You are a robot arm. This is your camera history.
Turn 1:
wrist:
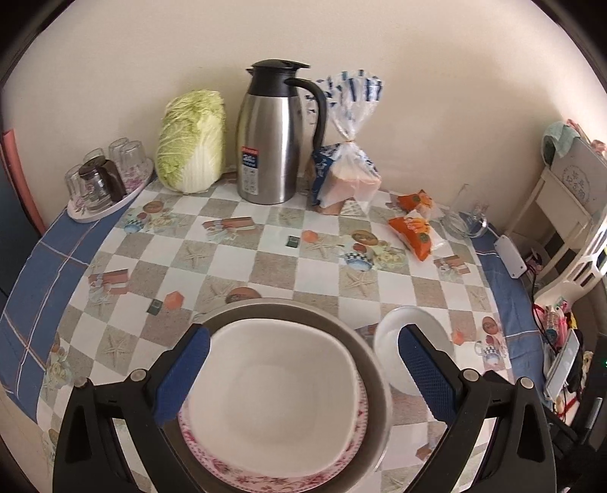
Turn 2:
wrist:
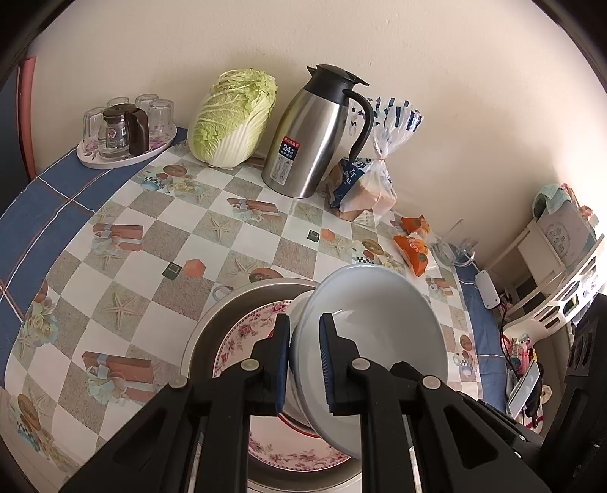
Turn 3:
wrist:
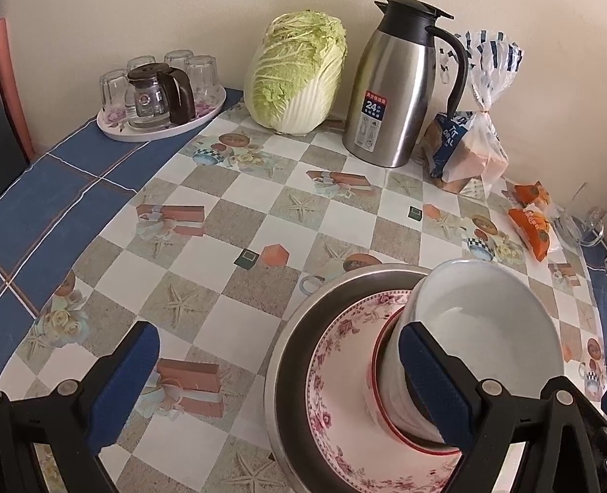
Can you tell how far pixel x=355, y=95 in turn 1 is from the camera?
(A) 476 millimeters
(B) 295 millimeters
(B) 295 millimeters
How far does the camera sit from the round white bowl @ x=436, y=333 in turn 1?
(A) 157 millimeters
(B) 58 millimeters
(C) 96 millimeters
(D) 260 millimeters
(D) 260 millimeters
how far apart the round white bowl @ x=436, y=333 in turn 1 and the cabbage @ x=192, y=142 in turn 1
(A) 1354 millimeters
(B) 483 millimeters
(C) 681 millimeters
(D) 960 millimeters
(B) 483 millimeters
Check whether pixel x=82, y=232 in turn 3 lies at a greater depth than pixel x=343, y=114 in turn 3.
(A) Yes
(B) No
(B) No
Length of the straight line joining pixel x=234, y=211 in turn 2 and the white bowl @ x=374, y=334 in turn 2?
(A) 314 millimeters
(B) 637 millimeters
(A) 314 millimeters
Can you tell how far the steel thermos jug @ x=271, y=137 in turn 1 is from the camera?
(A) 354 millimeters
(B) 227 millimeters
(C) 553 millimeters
(A) 354 millimeters
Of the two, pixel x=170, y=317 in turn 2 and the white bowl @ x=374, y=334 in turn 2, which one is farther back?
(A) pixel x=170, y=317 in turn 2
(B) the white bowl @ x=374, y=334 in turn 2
(A) pixel x=170, y=317 in turn 2
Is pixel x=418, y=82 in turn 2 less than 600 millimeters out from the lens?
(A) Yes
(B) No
(A) Yes
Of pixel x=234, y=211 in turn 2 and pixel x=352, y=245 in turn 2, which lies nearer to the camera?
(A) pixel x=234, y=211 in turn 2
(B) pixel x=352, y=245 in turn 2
(A) pixel x=234, y=211 in turn 2
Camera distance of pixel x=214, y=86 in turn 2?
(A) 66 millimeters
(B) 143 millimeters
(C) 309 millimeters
(C) 309 millimeters
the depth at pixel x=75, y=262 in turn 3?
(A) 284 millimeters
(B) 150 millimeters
(A) 284 millimeters
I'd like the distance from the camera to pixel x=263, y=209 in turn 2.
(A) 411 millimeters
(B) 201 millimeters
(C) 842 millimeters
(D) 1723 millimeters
(A) 411 millimeters
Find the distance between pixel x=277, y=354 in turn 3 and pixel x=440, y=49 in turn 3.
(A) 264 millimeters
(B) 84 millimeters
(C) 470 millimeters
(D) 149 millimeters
(C) 470 millimeters
